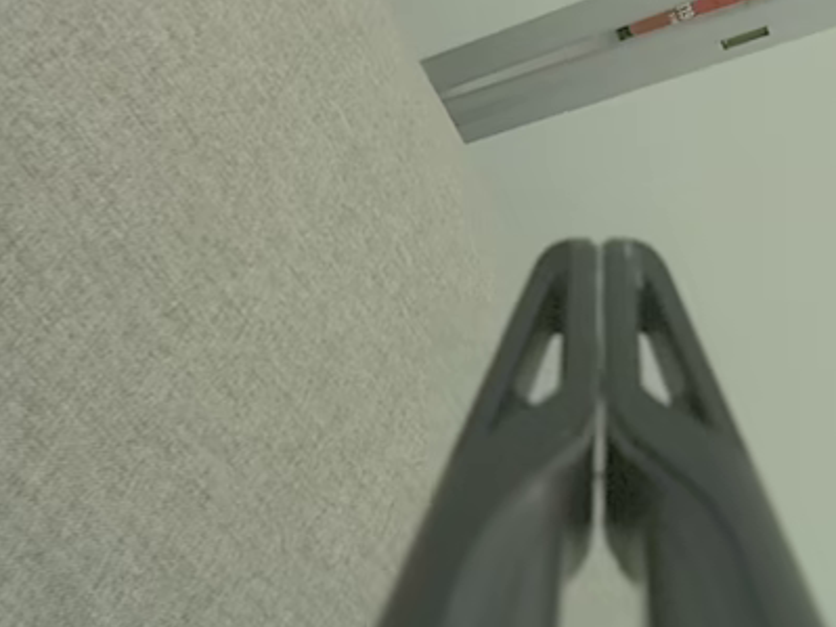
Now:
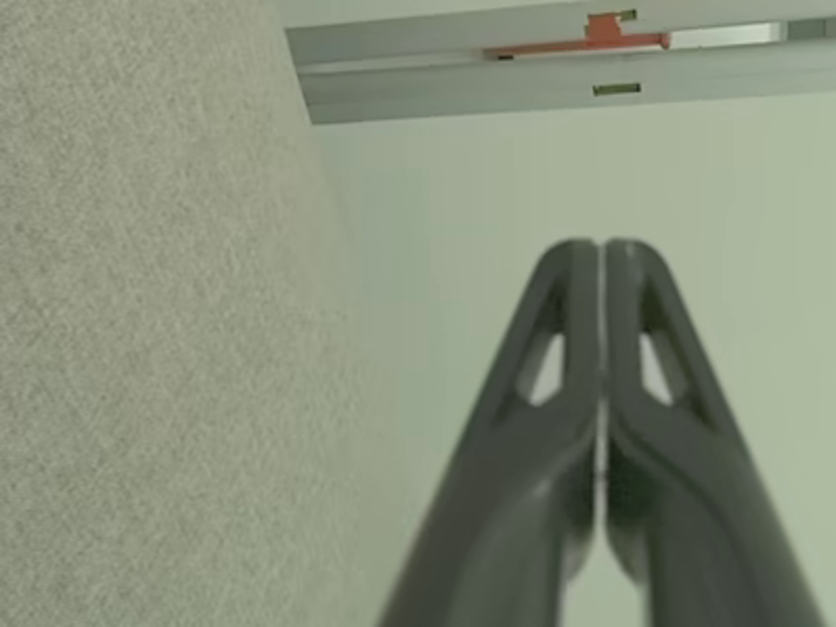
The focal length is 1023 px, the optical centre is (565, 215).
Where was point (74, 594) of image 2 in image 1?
[319, 556]
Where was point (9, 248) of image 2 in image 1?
[200, 258]
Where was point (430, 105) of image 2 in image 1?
[568, 97]
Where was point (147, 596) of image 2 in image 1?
[386, 557]
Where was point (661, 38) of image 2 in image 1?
out of view
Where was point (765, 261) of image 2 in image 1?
out of view
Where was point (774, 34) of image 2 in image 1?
out of view
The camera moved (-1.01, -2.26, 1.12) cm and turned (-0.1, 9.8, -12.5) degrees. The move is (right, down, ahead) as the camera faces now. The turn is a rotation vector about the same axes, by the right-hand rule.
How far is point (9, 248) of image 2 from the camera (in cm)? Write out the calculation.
Same point in image 1: (200, 258)
Lens distortion: small
Without the rotation = (200, 258) rotated by (0.1, -9.8, 12.5) degrees = (-11, 153)
Disparity in y = 153 - 248 = -95 px
Pixels from centre = 153 - 215 = -62 px
Depth = (focal length * move down - pixels from centre * move ahead) / disparity = (1023 * (-2.26) - (-62) * 1.12) / (-95) = (-2311.98 - (-69.44)) / (-95) = -2242.54 / (-95) = 23.6 cm
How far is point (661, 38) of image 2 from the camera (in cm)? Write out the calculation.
Same point in image 1: out of view, so can't triangulate
Depth ≈ 74.2 cm
